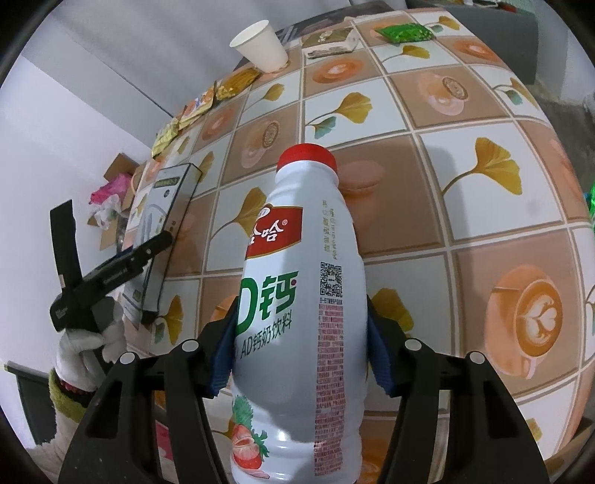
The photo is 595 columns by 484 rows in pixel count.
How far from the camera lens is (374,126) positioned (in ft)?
0.493

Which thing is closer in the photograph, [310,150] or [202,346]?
[202,346]

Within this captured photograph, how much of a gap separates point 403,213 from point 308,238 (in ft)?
0.198

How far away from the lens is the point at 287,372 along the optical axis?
7.1cm

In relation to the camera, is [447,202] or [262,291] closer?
[262,291]

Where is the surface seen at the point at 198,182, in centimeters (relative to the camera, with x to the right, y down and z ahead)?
(-11.9, -7.0, 23.4)

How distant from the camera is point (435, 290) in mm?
98

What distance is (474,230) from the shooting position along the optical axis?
97 millimetres

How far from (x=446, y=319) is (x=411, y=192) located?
0.073 m

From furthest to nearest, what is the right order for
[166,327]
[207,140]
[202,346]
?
1. [207,140]
2. [166,327]
3. [202,346]

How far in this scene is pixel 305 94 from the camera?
8.10 inches

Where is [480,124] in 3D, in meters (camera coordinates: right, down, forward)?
(0.126, -0.085, 0.110)

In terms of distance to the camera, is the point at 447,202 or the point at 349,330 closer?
the point at 349,330

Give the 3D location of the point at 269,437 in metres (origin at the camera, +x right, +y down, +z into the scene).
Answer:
(-0.013, 0.071, 0.061)

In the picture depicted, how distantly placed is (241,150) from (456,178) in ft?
0.638

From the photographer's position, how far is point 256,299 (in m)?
0.089

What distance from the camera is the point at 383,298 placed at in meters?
0.110

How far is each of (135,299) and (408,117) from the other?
11.93 inches

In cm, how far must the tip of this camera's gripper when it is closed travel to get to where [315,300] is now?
4.8

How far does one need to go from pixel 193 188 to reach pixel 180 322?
0.474 ft

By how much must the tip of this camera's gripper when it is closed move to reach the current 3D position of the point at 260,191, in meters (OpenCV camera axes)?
(-0.035, -0.079, 0.048)

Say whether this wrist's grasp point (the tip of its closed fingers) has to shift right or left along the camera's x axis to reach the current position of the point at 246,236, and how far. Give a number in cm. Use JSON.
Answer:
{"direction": "left", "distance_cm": 4.3}

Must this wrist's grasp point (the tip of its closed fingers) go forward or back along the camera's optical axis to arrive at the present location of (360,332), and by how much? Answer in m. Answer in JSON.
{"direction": "back", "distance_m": 0.041}

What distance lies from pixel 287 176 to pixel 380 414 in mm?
138

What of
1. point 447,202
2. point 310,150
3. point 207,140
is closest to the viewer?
point 447,202

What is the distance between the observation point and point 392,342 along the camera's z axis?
77 mm

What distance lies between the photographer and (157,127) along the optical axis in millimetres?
958
